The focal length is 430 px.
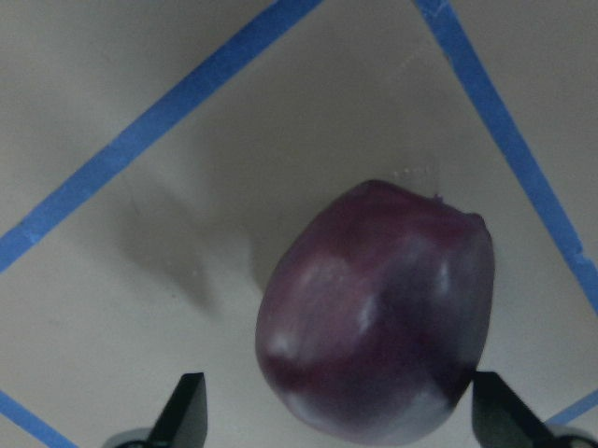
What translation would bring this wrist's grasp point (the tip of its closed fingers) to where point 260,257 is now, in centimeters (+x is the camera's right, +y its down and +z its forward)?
(-2.9, -4.5, 1.7)

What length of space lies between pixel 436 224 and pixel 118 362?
0.482ft

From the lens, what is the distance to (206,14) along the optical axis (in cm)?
14.6

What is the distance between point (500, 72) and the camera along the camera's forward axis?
0.161 meters

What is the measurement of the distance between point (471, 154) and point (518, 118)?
0.072 feet

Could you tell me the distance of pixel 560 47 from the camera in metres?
0.160

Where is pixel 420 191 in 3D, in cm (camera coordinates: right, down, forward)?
(4.8, -1.4, 17.5)

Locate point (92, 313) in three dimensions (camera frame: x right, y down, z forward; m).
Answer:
(-0.086, 0.036, 0.178)

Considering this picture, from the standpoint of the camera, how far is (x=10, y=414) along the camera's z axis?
7.52 inches

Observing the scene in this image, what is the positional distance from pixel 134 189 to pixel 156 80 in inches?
1.61

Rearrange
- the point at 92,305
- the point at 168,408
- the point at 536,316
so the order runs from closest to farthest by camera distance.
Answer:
the point at 168,408, the point at 92,305, the point at 536,316

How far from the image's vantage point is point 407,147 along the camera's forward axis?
0.168 metres

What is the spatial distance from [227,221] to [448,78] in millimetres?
99

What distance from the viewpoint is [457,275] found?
123 mm

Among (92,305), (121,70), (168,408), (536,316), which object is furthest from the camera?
(536,316)

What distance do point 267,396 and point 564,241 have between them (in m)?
0.150

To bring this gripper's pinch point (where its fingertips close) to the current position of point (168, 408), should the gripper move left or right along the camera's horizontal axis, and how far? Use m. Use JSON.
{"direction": "left", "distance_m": 0.050}

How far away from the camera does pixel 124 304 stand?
17.9 cm

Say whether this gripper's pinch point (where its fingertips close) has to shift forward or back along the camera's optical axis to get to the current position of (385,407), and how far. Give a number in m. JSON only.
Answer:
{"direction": "back", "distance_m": 0.031}

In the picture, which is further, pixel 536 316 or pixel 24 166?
pixel 536 316

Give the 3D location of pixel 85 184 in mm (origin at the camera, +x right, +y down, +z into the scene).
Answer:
(-80, -15, 161)

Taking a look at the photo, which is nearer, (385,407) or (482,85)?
(385,407)

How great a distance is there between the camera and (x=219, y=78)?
15.3cm

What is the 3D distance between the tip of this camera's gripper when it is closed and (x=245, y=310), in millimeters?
49

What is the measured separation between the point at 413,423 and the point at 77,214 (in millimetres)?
140

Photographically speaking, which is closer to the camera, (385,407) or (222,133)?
(385,407)

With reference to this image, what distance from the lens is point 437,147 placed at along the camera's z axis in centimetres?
16.9
